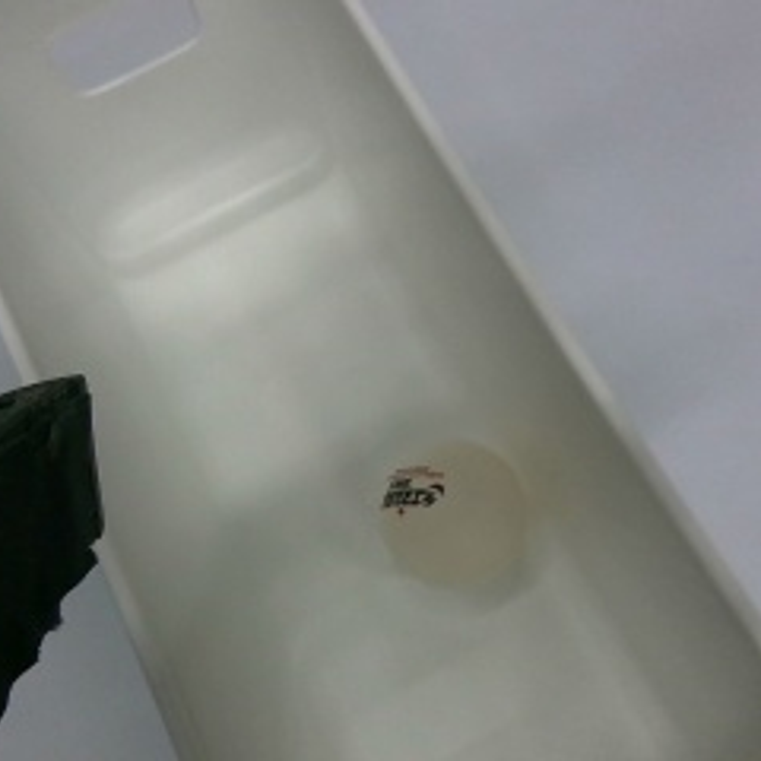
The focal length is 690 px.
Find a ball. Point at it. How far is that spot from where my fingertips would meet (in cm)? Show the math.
Where the fingertips would meet: pixel (429, 426), depth ~ 11.4 cm
Ball: pixel (451, 512), depth ~ 20.9 cm
Forward = object depth - fingertip depth = 20.9 - 11.4 = 9.5 cm
Right of the fingertips ~ 1.5 cm
Down from the fingertips ~ 3.2 cm
Total distance = sqrt(forward**2 + right**2 + down**2) = sqrt(9.5**2 + 1.5**2 + 3.2**2) = 10.1 cm
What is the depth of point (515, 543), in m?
0.206
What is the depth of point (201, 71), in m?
0.205
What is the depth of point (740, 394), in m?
0.213
